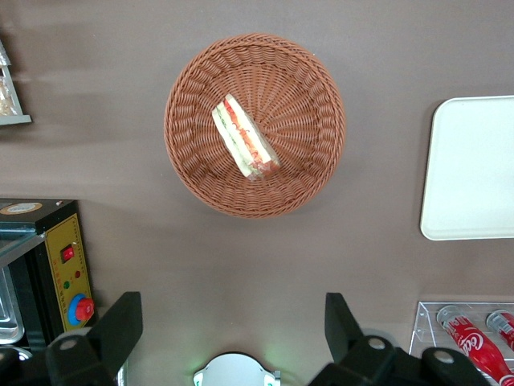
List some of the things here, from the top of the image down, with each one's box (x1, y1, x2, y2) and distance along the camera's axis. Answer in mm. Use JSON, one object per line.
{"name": "brown wicker basket", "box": [165, 34, 345, 218], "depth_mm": 523}
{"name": "wrapped sandwich", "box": [212, 94, 280, 180], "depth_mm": 453}
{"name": "white tray", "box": [421, 96, 514, 240], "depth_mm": 576}
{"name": "red soda bottle", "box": [437, 306, 514, 386], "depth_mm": 570}

